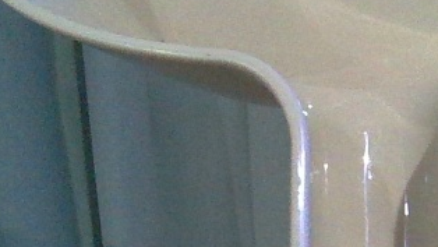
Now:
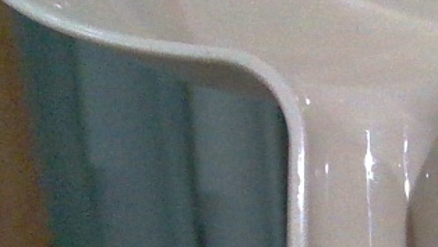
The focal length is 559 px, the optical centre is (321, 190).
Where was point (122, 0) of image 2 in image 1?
[126, 1]
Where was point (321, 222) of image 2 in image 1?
moved
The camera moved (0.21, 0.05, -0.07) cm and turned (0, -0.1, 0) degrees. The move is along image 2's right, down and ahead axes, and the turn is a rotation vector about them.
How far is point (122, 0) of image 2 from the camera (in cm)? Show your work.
Match in image 1: (126, 1)
Lens distortion: small
Without the rotation = (126, 1) rotated by (0, 0.1, 0) degrees = (127, 1)
Shift in x = 127 - 122 = 5 px, too small to triangulate
Depth by eye ≈ 17.9 cm
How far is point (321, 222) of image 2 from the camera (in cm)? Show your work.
Match in image 1: it moved, so can't triangulate
Depth by eye ≈ 9.3 cm
